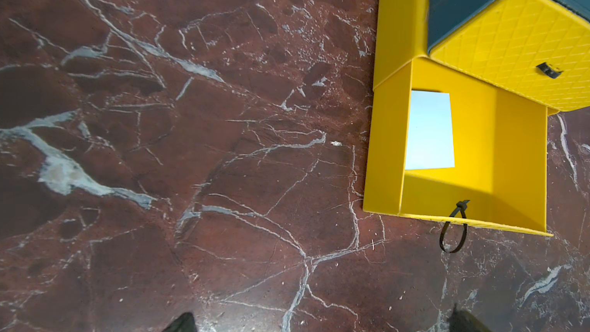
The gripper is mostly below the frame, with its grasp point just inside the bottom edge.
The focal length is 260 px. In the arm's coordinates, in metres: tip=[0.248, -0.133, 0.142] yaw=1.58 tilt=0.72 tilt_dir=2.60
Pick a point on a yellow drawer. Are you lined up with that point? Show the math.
Yellow drawer: pixel (524, 33)
Going straight down, the gripper lands at: (257, 262)
Offset right in the image ≈ 0.141 m
Offset up in the image ≈ 0.144 m
Image right, in the arm's axes = (cos(yaw), sin(yaw)) = (cos(1.58), sin(1.58)) = (-0.009, 1.000)
Image up, in the arm's axes = (-sin(yaw), cos(yaw)) = (-1.000, -0.009)
Move = offset right · image right + offset up · image up = 0.141 · (-0.009, 1.000) + 0.144 · (-1.000, -0.009) = (-0.145, 0.140) m
New position = tip + move = (0.248, -0.133) + (-0.145, 0.140) = (0.103, 0.007) m
Length of the move = √((-0.145)² + 0.140²) = 0.202 m
Lined up (within 0.02 m)? 0.202 ≥ 0.02, so no
